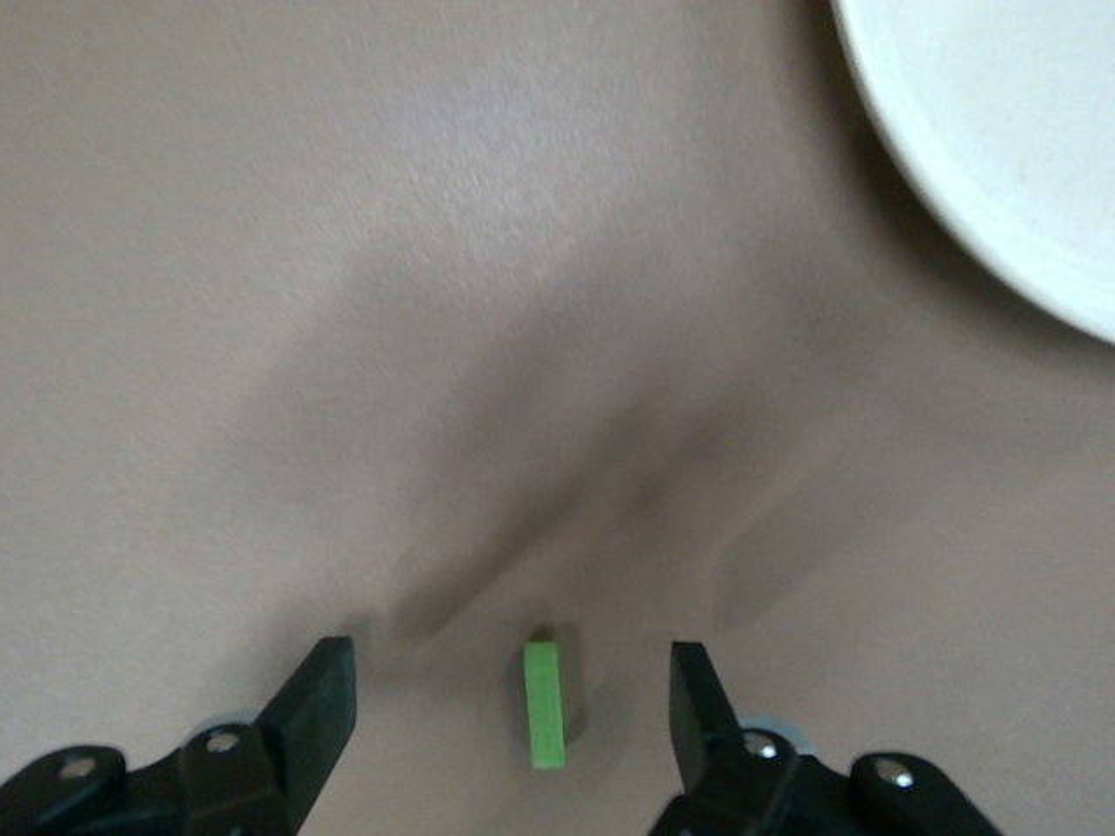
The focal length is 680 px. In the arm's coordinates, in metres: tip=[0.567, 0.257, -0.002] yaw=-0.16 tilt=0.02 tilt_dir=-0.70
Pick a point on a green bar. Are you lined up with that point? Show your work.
Green bar: at (540, 653)
Where the gripper would land: (517, 664)
Gap right in the picture ≈ 0.006 m
Gap up in the picture ≈ 0.002 m
Picture right, in the arm's axes = (cos(yaw), sin(yaw)) = (cos(-0.16), sin(-0.16)) = (0.987, -0.159)
Picture up, in the arm's axes = (-sin(yaw), cos(yaw)) = (0.159, 0.987)
Move = gap right · picture right + gap up · picture up = 0.006 · (0.987, -0.159) + 0.002 · (0.159, 0.987) = (0.006, 0.001) m
New position = tip + move = (0.567, 0.257) + (0.006, 0.001) = (0.573, 0.258) m
Length of the move = √(0.006² + 0.001²) = 0.006 m
Lined up (within 0.02 m)? 0.006 < 0.02, so yes
